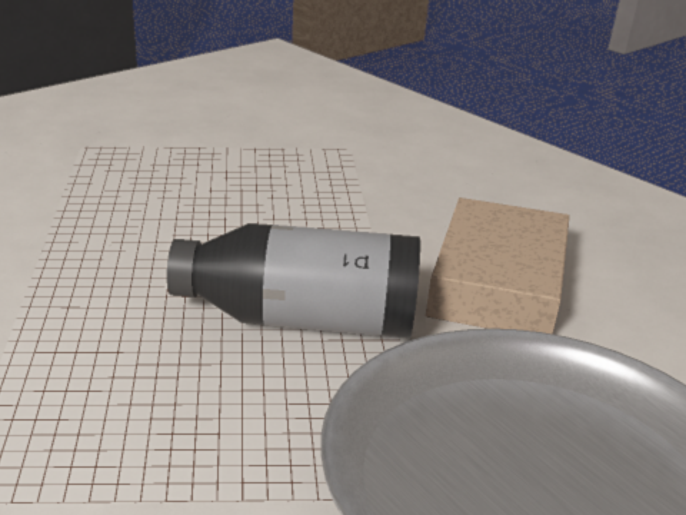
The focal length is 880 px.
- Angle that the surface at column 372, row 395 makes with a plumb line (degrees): 55°
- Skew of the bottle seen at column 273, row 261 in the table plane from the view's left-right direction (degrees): 3°
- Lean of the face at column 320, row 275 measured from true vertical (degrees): 35°
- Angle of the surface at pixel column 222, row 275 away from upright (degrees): 22°
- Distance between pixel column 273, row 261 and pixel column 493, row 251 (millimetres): 133 millimetres
